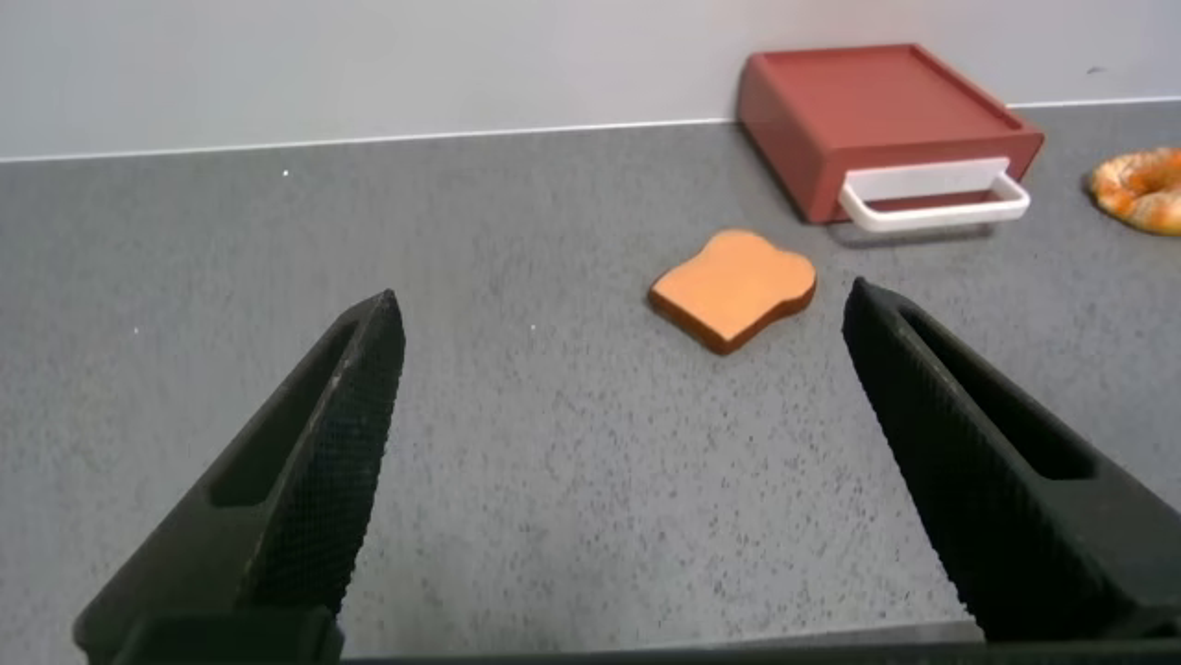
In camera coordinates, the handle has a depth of 52.0 cm.
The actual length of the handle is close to 15.6 cm.
